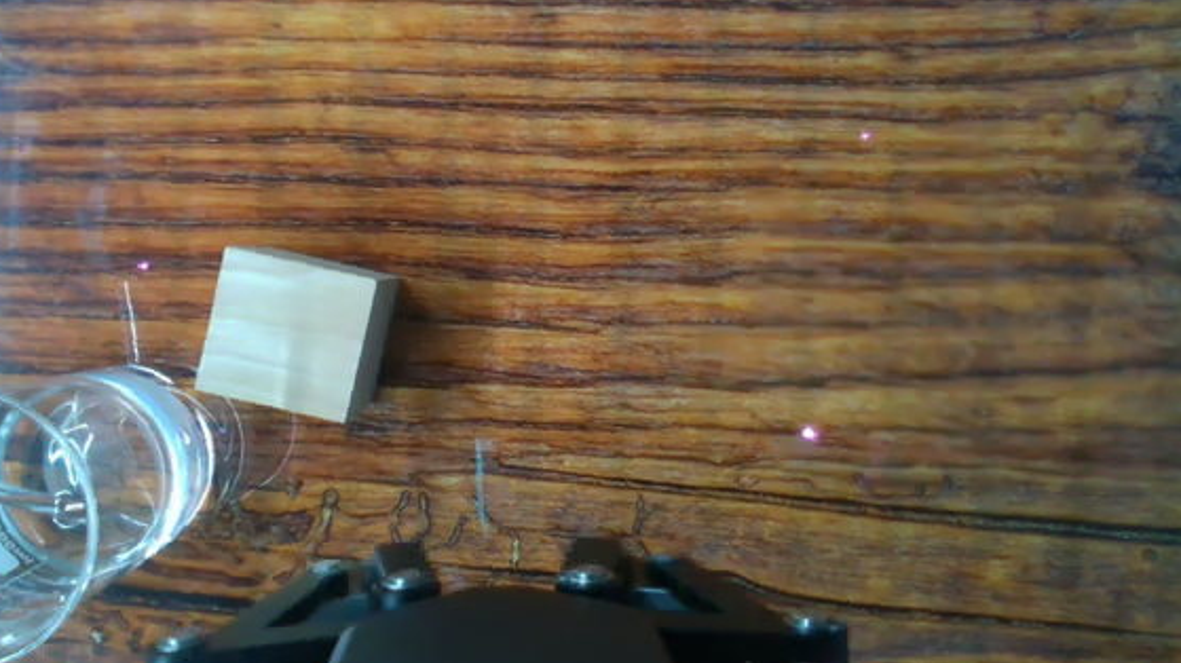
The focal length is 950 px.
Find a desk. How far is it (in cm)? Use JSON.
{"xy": [786, 235], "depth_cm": 41.2}
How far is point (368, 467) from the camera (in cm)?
41.8
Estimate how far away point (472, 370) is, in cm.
41.7
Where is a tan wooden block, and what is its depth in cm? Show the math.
Position in the image: (301, 332)
Edges: (280, 407), (313, 259)
Apparent span = sqrt((313 - 280)^2 + (407 - 259)^2) = 152 px
Actual span: about 5.8 cm
Distance from the camera = focal length * actual span / apparent span = 950 * 5.8 / 152 = 36.2 cm
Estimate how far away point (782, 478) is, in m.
0.41
